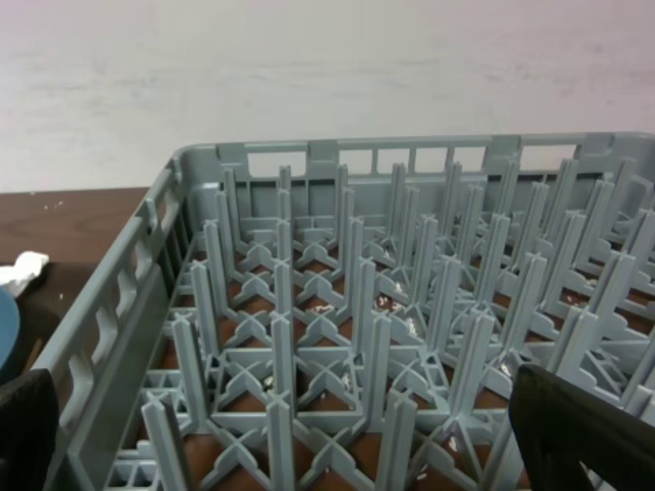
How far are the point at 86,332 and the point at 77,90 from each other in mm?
435

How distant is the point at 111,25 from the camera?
500 millimetres

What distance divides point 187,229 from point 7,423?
0.382 metres

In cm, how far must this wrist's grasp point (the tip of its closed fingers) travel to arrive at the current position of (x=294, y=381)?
18.2

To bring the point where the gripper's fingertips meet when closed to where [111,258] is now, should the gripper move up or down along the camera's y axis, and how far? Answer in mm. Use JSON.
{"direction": "up", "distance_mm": 26}

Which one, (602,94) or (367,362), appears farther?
(602,94)

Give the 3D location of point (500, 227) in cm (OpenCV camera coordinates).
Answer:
(12.5, -1.3, 33.6)

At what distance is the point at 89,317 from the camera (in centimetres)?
22.6

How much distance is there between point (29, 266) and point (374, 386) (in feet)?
1.101

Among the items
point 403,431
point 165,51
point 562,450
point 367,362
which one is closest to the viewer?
point 562,450

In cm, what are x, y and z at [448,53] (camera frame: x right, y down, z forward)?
(14.8, -23.7, 56.1)

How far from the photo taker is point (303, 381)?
0.300 meters

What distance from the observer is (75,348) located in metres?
0.211

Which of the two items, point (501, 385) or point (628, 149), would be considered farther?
point (628, 149)

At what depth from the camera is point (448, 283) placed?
0.951 ft

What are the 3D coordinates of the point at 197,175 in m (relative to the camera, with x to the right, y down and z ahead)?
(-0.136, -0.073, 0.451)

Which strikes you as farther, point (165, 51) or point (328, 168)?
point (165, 51)

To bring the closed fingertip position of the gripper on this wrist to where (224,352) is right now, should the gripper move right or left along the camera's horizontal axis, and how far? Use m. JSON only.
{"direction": "left", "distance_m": 0.064}

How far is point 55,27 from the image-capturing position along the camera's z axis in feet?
1.617

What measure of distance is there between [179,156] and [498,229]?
0.293 meters

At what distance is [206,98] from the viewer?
0.553 m

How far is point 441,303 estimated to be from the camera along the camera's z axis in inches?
11.72

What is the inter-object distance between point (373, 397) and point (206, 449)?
0.102m

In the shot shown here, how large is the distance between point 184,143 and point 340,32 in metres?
0.243

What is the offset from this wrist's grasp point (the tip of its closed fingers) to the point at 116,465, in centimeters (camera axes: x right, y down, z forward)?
(-10.7, 8.8, 14.0)

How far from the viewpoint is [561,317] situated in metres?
0.366

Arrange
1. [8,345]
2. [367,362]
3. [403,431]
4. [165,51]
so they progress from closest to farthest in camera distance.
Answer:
[403,431] → [367,362] → [8,345] → [165,51]
